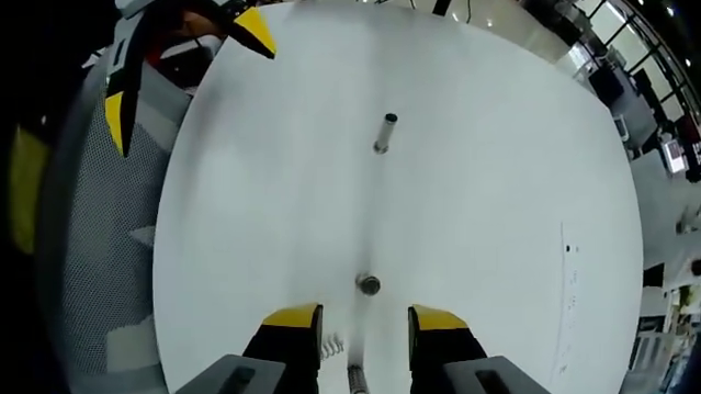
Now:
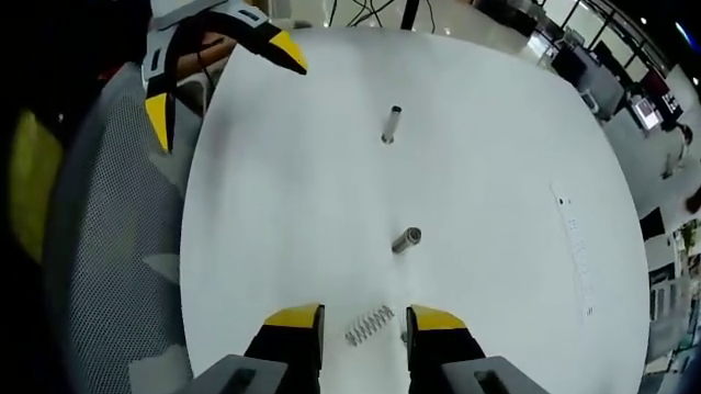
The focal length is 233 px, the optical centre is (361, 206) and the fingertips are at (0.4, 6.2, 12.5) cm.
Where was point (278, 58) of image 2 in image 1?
[245, 40]
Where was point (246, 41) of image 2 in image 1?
[215, 19]
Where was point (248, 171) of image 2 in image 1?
[229, 161]
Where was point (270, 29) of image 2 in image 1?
[236, 6]
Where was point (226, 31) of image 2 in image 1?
[197, 9]
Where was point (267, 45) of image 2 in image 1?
[232, 25]
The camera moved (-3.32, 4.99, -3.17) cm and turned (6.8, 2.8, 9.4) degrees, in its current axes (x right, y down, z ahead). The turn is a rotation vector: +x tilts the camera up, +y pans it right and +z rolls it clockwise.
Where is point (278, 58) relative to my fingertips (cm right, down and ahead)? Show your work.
In image 1: (245, 40)
Lens distortion: too large to triangulate
Estimated depth ≈ 16.7 cm
Right of the camera ≈ -7.4 cm
Down from the camera ≈ -13.2 cm
Offset = (right, down, depth) − fingertips = (-7.4, -13.2, 16.7) − (0.4, 6.2, 12.5) = (-7.8, -19.4, 4.2) cm
Between the fingers? no
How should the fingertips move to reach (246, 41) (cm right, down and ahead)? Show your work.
In image 1: (215, 19)
Lens distortion: too large to triangulate
Estimated depth ≈ 15.5 cm
Right of the camera ≈ -10.7 cm
Down from the camera ≈ -15.3 cm
Offset = (right, down, depth) − fingertips = (-10.7, -15.3, 15.5) − (0.4, 6.2, 12.5) = (-11.1, -21.5, 3.0) cm
Between the fingers? no
